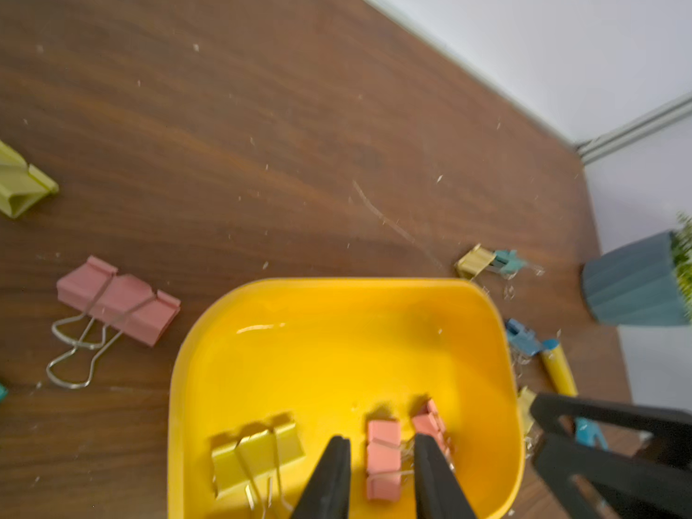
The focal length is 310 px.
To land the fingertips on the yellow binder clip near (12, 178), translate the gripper 19 centimetres left, 5 centimetres up and 10 centimetres forward.
